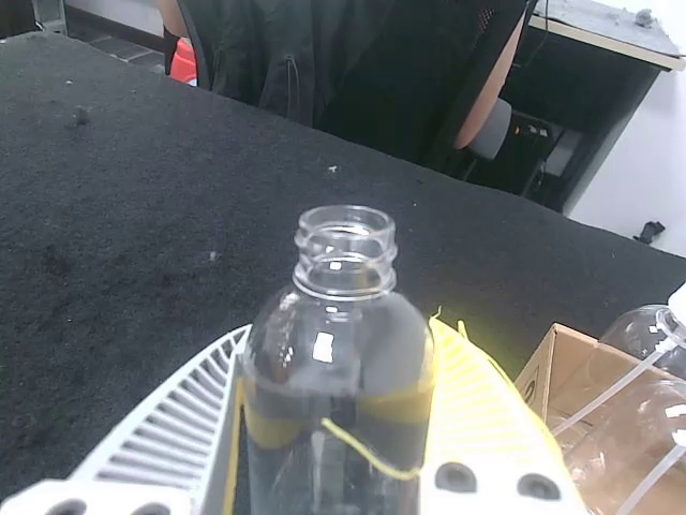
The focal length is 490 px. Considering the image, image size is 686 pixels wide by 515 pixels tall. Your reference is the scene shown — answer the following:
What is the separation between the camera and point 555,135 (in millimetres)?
1756

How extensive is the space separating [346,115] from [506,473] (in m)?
0.551

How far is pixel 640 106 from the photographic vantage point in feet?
5.463

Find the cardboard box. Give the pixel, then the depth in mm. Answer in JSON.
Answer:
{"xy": [563, 376], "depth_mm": 232}

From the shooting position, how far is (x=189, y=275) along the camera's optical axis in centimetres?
28.5

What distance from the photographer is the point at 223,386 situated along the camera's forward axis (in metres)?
0.102

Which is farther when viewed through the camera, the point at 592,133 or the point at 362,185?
the point at 592,133

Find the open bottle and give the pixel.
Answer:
(341, 355)

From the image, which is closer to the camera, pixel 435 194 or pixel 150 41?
pixel 435 194

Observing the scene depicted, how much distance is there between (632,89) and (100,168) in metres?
1.775

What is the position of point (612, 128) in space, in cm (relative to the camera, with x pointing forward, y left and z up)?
(169.8, -97.7, 42.7)

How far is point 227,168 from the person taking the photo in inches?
15.04

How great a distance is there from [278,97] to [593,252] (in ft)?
1.226

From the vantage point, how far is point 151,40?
2.358 metres

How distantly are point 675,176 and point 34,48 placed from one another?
1.892 m

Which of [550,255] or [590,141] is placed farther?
[590,141]

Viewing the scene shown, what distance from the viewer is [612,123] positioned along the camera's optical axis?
167.9 cm

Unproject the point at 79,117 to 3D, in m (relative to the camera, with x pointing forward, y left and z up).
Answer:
(0.394, 0.203, 0.108)

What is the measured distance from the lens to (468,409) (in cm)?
9.5
